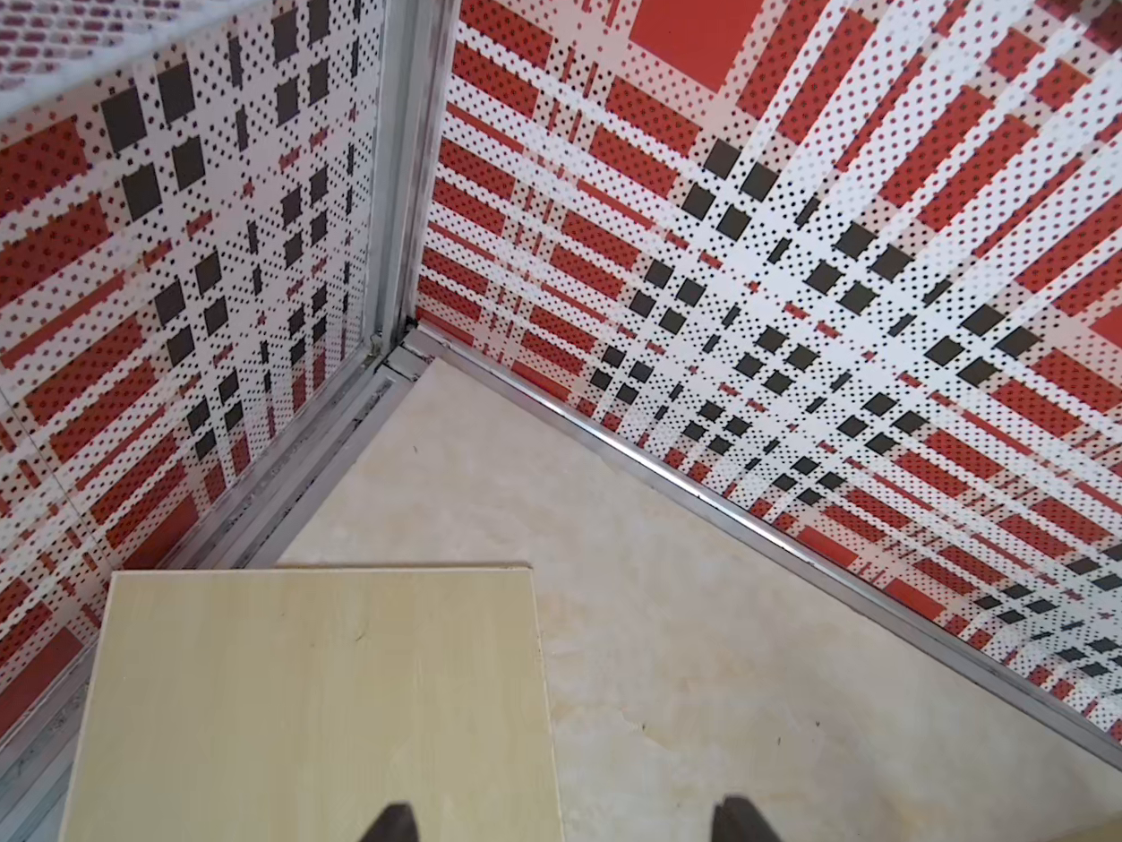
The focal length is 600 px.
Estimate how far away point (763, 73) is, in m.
0.376
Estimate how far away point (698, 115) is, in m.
0.408
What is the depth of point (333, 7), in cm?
34.7
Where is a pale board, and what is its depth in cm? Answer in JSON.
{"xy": [300, 698], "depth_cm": 41.5}
